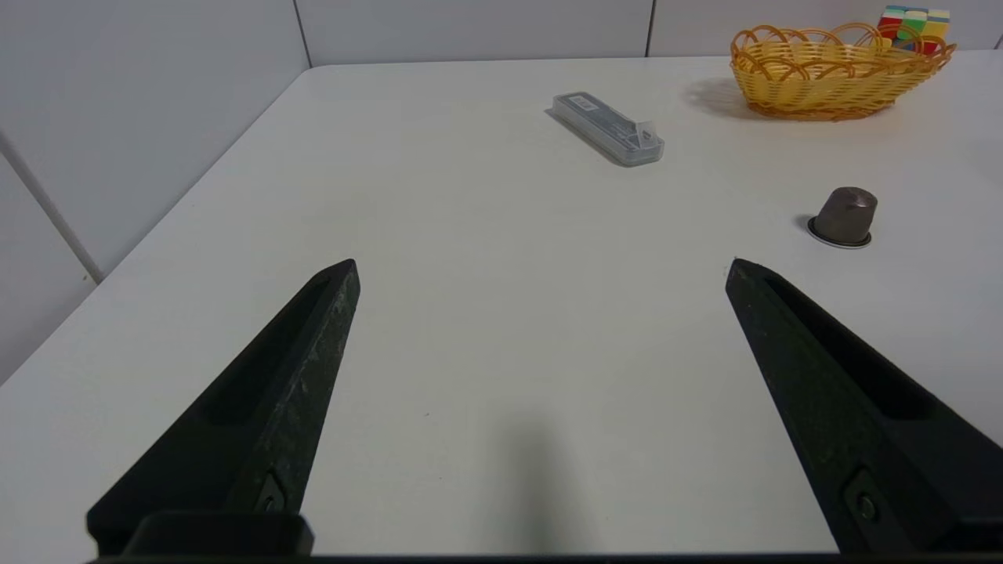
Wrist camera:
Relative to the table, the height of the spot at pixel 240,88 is 3.2 centimeters.
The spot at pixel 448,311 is 0.0 centimeters above the table.
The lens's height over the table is 19.3 centimeters.
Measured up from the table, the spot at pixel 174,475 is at 13.3 centimeters.
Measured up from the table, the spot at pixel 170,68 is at 7.7 centimeters.
